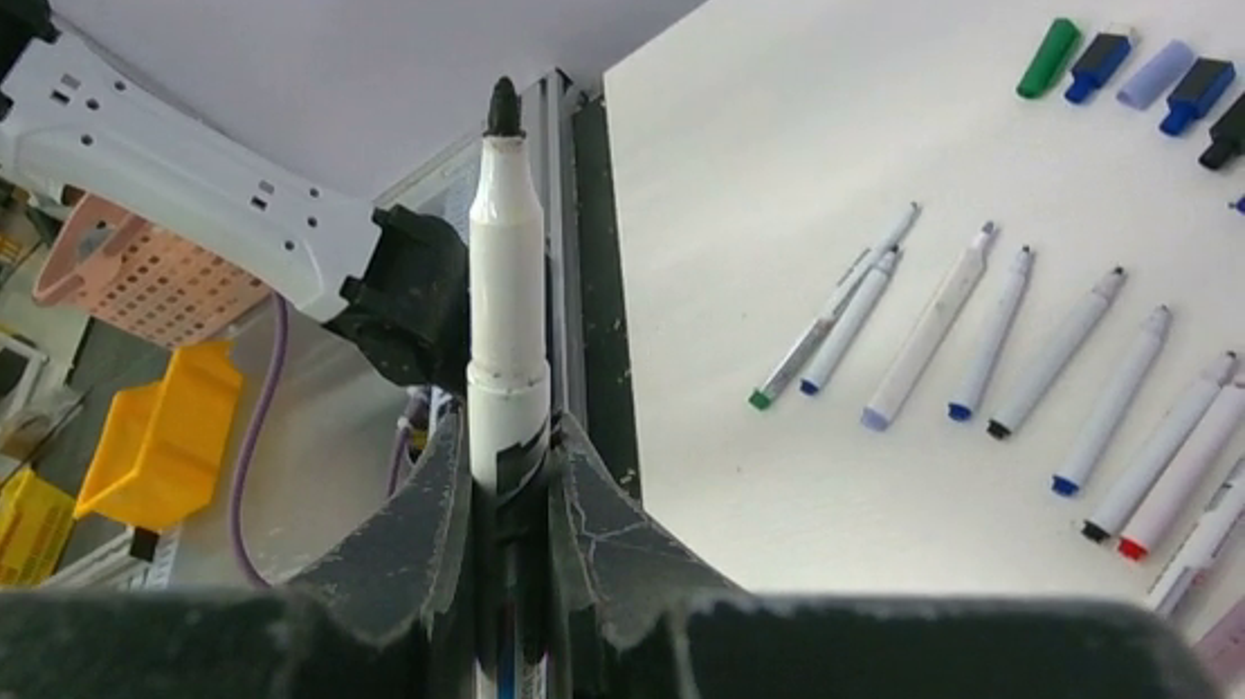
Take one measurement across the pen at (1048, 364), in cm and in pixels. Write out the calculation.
Physical size ≈ 8.6 cm
Edge pixels: (993, 436), (1122, 268)
Size in pixels = sqrt((1122 - 993)^2 + (436 - 268)^2) = 212 px
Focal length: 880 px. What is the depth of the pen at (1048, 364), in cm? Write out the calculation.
Distance = focal length * physical size / size in pixels = 880 * 8.6 / 212 = 35.7 cm
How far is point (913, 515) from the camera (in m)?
0.367
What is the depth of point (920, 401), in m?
0.391
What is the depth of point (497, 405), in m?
0.107
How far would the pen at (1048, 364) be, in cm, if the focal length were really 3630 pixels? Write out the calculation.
Distance = focal length * physical size / size in pixels = 3630 * 8.6 / 212 = 147.3 cm
